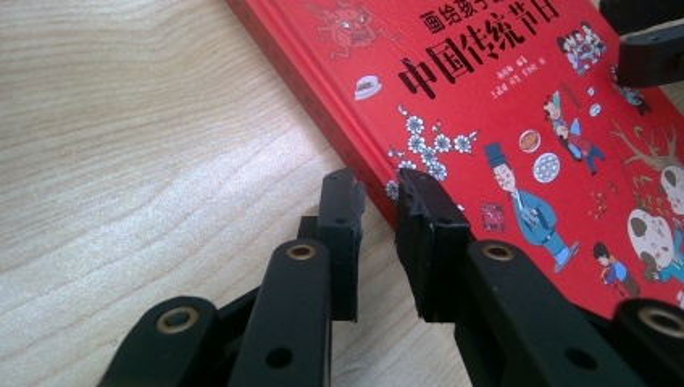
What's the z-distance of pixel (636, 20) from the camera? Answer in inches. Tell me briefly.
=> Roughly 7.4 in.
What's the z-distance of pixel (179, 150) from the camera? Answer in inches. Tell me briefly.
=> Roughly 4.1 in.
What's the z-distance of pixel (660, 203) from the camera? Answer in inches. Tell me briefly.
=> Roughly 6.3 in.
